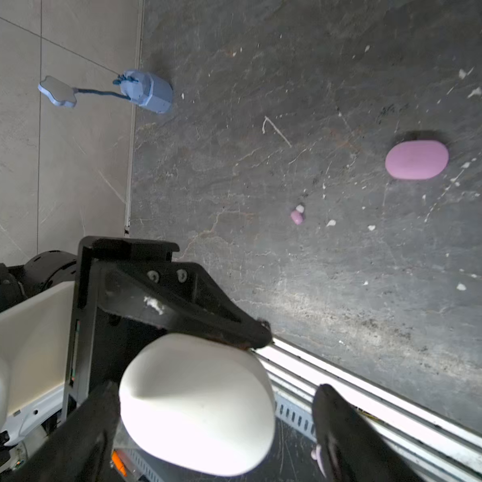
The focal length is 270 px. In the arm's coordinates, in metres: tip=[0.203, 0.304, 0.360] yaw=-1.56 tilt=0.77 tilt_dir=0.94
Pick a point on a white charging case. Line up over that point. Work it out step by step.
White charging case: at (198, 404)
Going straight down, the gripper lands at: (219, 391)
Error right in the picture: about -0.007 m
Error up in the picture: about -0.005 m
Picture right, in the arm's axes = (cos(yaw), sin(yaw)) = (cos(-1.56), sin(-1.56)) = (0.011, -1.000)
Picture up, in the arm's axes = (-sin(yaw), cos(yaw)) = (1.000, 0.011)
Move = error right * picture right + error up * picture up = -0.007 * (0.011, -1.000) + (-0.005) * (1.000, 0.011) = (-0.005, 0.007) m
New position = tip + move = (0.203, 0.304) + (-0.005, 0.007) = (0.198, 0.311) m
Length of the move = sqrt((-0.005)^2 + 0.007^2) = 0.009 m
Lined up before the move (within 0.02 m)? 0.009 < 0.02, so yes
